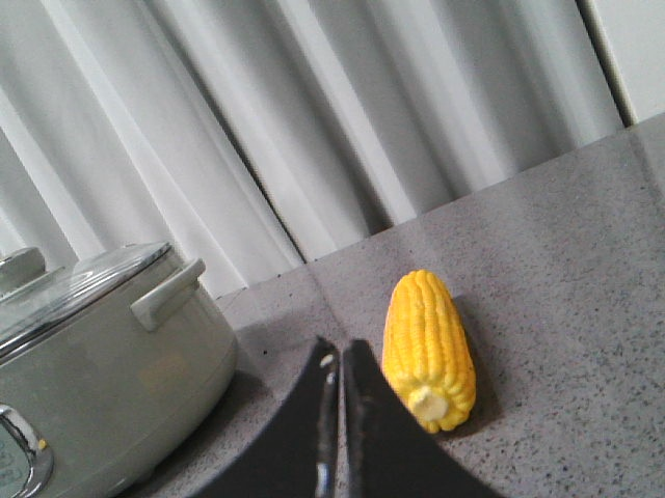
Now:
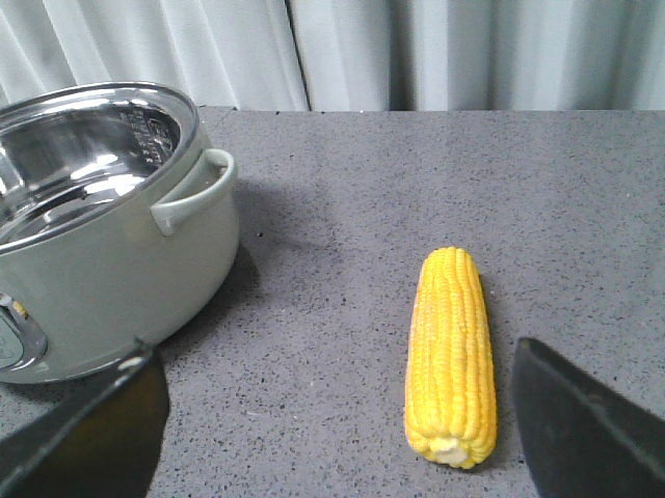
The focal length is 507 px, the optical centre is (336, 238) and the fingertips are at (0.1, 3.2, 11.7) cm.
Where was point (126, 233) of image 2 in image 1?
[110, 333]
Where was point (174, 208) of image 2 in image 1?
[149, 300]
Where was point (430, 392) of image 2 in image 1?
[393, 355]
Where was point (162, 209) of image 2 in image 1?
[139, 303]
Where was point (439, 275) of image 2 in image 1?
[400, 288]
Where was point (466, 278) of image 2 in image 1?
[423, 280]
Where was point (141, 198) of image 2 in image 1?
[119, 300]
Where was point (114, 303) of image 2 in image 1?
[110, 404]
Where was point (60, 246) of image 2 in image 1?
[50, 349]
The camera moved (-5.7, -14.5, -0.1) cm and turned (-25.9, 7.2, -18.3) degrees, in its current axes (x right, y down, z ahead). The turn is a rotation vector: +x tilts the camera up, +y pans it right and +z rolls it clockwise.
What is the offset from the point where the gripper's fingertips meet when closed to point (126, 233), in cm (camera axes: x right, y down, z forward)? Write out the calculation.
Same point in image 1: (110, 333)
Lens distortion: small
Without the rotation = (110, 333) rotated by (25.9, -7.2, 18.3) degrees = (32, 3)
Disparity in y = 3 - 233 = -230 px
Pixels from centre = 3 - 238 = -235 px
Depth = (focal length · move down - pixels from centre · move ahead) / disparity = (507 · (-14.5) - (-235) · (-0.1)) / (-230) = (-7351.5 - 23.5) / (-230) = -7375 / (-230) = 32.1 cm
Right of the camera = (x - centre x) · depth / focal length = (126 - 336) · 32.1 / 507 = -13.3 cm
Down from the camera = (y - centre y) · depth / focal length = (233 - 238) · 32.1 / 507 = -0.3 cm
From the fingertips = (right, down, depth) - fingertips = (-13.3, -0.3, 32.1) - (0.1, 3.2, 11.7) = (-13.4, -3.5, 20.4) cm
Would closing now pinch that exact spot? no
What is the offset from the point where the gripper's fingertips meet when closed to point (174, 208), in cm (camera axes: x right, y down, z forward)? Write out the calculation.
Same point in image 1: (149, 300)
Lens distortion: small
Without the rotation = (149, 300) rotated by (25.9, -7.2, 18.3) degrees = (82, -20)
Disparity in y = -20 - 208 = -228 px
Pixels from centre = -20 - 238 = -258 px
Depth = (focal length · move down - pixels from centre · move ahead) / disparity = (507 · (-14.5) - (-258) · (-0.1)) / (-228) = (-7351.5 - 25.8) / (-228) = -7377.3 / (-228) = 32.4 cm
Right of the camera = (x - centre x) · depth / focal length = (174 - 336) · 32.4 / 507 = -10.4 cm
Down from the camera = (y - centre y) · depth / focal length = (208 - 238) · 32.4 / 507 = -1.9 cm
From the fingertips = (right, down, depth) - fingertips = (-10.4, -1.9, 32.4) - (0.1, 3.2, 11.7) = (-10.5, -5.1, 20.7) cm
Would closing now pinch that exact spot? no
